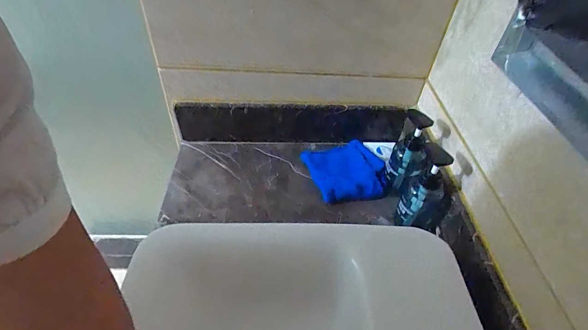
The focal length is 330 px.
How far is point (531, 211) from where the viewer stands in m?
0.403

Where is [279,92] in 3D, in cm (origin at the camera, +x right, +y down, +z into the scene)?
(-3.0, -15.6, 71.5)

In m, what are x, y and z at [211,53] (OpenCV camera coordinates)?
(-0.161, -0.216, 0.642)

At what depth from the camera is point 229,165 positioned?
0.734 meters

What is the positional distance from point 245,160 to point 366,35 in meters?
0.395

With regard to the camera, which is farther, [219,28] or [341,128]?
[341,128]

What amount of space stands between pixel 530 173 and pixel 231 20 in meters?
0.525

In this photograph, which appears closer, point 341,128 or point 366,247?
point 366,247

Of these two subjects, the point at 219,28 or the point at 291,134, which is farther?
the point at 291,134

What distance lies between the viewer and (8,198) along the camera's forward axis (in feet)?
0.669

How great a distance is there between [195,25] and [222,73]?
0.105m

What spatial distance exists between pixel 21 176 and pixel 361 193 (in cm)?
54.1

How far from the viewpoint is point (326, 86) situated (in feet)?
2.324

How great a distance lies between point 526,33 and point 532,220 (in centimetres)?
22.0

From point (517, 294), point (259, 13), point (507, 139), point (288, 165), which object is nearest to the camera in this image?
point (517, 294)

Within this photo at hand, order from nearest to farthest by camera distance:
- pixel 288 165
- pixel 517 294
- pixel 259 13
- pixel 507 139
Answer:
pixel 517 294 < pixel 507 139 < pixel 259 13 < pixel 288 165

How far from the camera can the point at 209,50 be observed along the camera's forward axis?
63.8cm

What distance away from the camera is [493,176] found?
480 mm

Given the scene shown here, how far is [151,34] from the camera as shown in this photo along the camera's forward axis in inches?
24.19

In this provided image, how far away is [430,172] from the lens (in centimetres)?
54.1

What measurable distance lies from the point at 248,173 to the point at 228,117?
13.4 centimetres

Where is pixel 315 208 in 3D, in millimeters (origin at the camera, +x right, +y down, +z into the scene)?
(42, 86, 652)

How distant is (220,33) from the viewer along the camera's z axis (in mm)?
618
